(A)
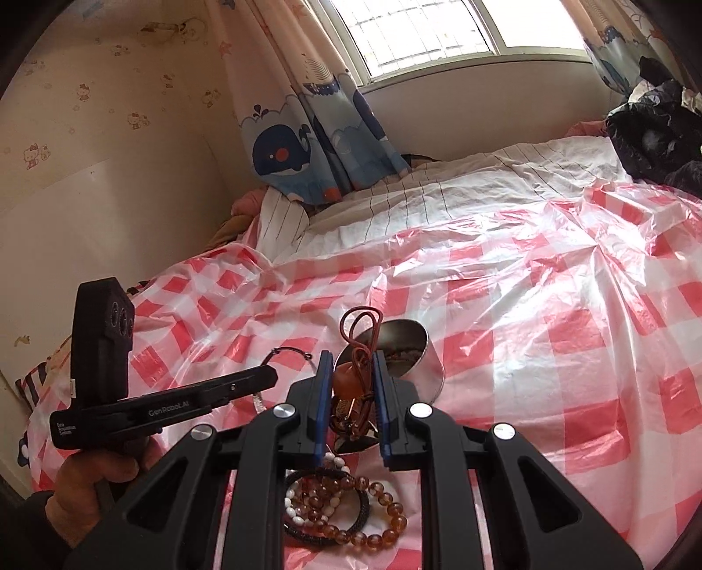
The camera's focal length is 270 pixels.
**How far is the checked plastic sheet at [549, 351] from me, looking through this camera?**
~7.4 inches

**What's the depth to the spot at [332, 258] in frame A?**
~21.8 inches

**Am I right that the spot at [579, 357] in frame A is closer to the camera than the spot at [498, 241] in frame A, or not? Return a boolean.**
true

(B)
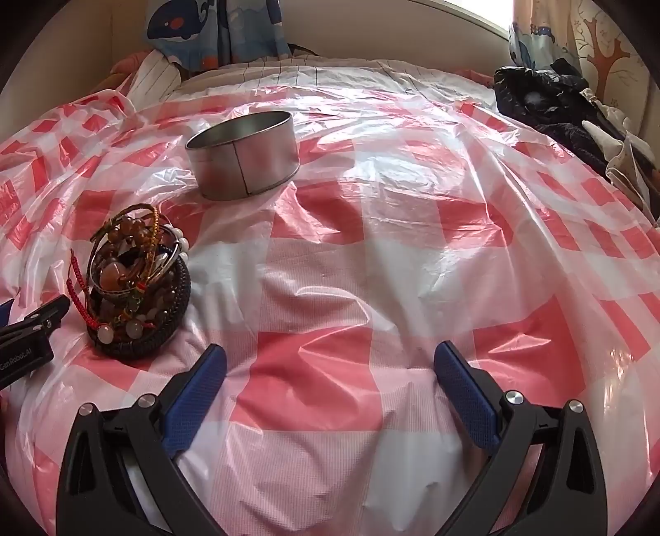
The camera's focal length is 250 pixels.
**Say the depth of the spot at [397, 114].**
~12.5 inches

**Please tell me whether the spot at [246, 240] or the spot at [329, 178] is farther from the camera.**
the spot at [329, 178]

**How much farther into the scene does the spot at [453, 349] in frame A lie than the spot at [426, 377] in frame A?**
~1.6 inches

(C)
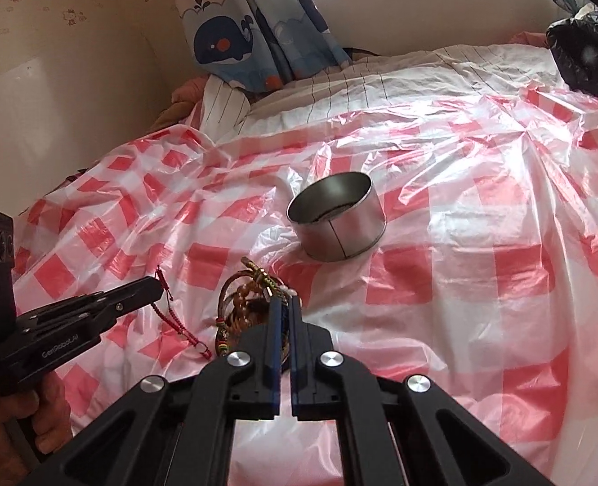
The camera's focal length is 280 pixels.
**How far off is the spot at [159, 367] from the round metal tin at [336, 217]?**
~8.6 inches

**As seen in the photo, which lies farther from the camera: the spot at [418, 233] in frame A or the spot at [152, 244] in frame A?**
the spot at [152, 244] in frame A

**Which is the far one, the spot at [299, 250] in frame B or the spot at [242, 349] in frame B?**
the spot at [299, 250] in frame B

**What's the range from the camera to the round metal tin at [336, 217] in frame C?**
~9.8 inches

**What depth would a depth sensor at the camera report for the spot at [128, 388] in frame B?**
~3.2 inches

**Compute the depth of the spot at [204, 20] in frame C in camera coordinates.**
~29.3 inches

